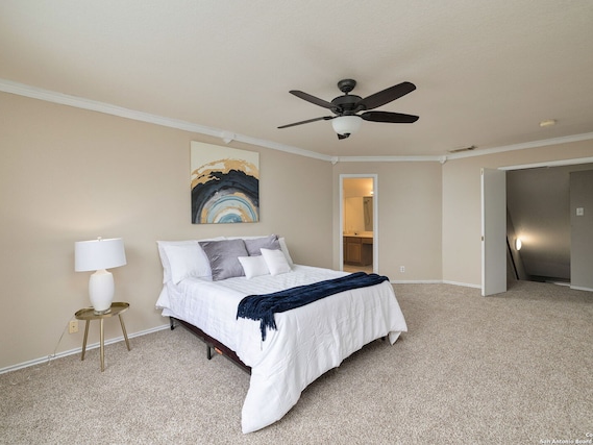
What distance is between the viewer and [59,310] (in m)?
2.71

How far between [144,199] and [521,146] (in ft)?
18.0

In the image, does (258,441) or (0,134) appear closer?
(258,441)

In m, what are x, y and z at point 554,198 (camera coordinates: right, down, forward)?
(5.02, -0.46, 5.75)

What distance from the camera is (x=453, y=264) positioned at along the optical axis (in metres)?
5.40

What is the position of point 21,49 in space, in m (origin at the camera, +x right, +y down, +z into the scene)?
(-1.89, -1.18, 2.02)

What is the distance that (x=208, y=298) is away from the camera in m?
2.57

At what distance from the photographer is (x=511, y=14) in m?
1.70

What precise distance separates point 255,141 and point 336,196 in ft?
6.51

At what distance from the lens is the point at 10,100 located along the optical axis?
2507mm

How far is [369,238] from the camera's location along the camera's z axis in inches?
286

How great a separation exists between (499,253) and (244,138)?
4493mm

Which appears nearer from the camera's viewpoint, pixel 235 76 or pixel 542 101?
pixel 235 76

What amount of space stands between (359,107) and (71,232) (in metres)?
2.84

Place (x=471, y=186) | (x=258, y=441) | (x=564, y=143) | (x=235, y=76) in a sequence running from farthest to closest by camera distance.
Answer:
(x=471, y=186) → (x=564, y=143) → (x=235, y=76) → (x=258, y=441)

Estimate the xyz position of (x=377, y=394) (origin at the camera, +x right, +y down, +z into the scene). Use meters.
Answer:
(0.58, 1.22, 2.10)

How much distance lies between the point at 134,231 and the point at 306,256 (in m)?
2.73

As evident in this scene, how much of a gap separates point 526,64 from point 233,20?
2.18 metres

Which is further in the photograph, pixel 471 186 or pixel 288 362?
pixel 471 186

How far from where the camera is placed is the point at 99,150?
296cm

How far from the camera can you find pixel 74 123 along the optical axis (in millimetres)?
2822

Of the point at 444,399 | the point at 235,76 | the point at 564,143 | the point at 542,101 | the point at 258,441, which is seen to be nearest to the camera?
the point at 258,441

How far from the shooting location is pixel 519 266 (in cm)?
667
